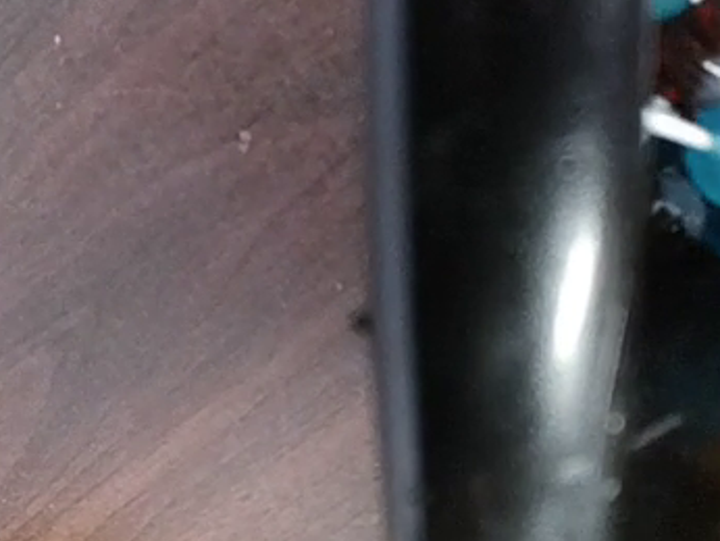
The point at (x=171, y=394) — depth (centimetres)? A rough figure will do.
16
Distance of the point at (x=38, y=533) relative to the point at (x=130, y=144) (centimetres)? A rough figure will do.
12
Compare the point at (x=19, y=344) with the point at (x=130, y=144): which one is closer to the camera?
point at (x=130, y=144)
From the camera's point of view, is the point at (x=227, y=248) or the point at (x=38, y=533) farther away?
point at (x=38, y=533)
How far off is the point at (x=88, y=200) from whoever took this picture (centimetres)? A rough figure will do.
15
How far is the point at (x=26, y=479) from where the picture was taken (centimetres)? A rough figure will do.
18
